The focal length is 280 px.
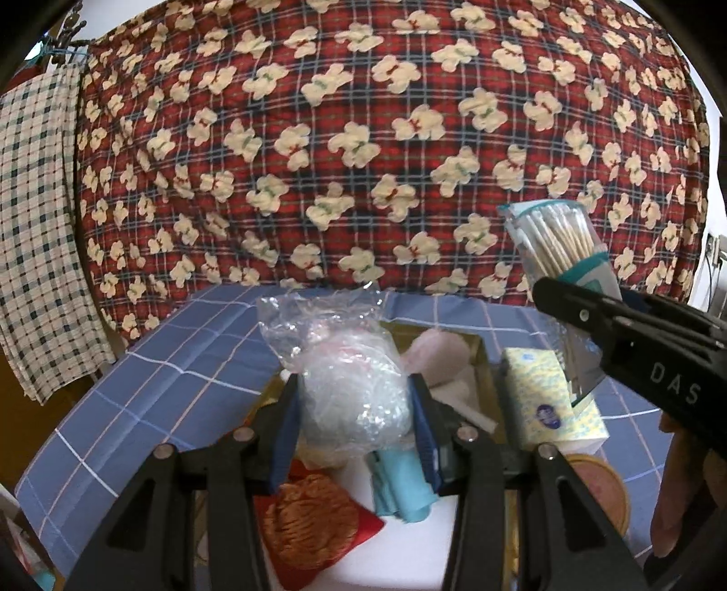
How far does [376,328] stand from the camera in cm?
12.9

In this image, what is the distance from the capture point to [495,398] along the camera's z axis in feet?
0.684

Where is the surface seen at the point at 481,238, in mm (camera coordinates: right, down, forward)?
(209, -120, 415)

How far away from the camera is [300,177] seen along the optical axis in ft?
1.303

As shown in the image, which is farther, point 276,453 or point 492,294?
point 492,294

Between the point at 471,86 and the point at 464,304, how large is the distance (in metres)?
0.364

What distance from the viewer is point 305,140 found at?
365 mm

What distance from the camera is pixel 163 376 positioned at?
28.8 centimetres

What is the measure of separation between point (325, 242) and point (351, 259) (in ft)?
0.173

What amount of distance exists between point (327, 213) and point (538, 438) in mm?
410

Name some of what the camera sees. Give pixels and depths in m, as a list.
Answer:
- blue checked table (191,364): 0.315 m
- gold-rimmed tray (481,359): 0.274 m
- woven orange coaster (309,518): 0.129 m
- red teddy-print blanket (363,137): 0.353 m
- light blue roll (399,482): 0.172 m
- yellow tissue pack (542,400): 0.194 m

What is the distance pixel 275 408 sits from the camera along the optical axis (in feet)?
0.290

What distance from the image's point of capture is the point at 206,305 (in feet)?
1.522

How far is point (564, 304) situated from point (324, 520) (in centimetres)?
17.5

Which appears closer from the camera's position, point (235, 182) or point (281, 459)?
point (281, 459)

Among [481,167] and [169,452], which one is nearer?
[169,452]

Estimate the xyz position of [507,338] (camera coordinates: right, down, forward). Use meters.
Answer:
(0.227, 0.041, 0.371)

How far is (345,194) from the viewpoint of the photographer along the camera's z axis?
406 mm
